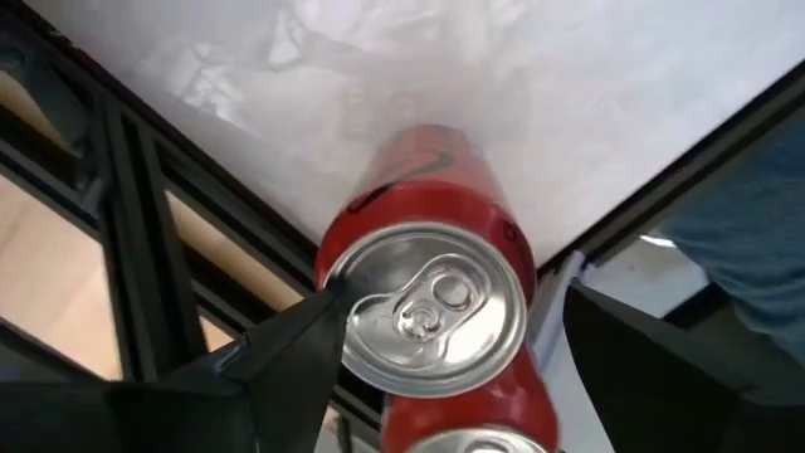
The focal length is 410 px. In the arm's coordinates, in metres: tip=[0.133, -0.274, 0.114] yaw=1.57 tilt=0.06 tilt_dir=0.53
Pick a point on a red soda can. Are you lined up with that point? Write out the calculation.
Red soda can: pixel (428, 272)
Spot straight below the gripper: (443, 301)
Gap right in the image ≈ -0.005 m
Gap up in the image ≈ 0.010 m
Image right, in the arm's axes = (cos(yaw), sin(yaw)) = (cos(1.57), sin(1.57)) = (0.001, 1.000)
Image up, in the arm's axes = (-sin(yaw), cos(yaw)) = (-1.000, 0.001)
Move = gap right × image right + gap up × image up = -0.005 × (0.001, 1.000) + 0.010 × (-1.000, 0.001) = (-0.010, -0.005) m
New position = tip + move = (0.133, -0.274) + (-0.010, -0.005) = (0.123, -0.279) m
Distance to move = √((-0.010)² + (-0.005)²) = 0.011 m
Lined up (within 0.02 m)? 0.011 < 0.02, so yes
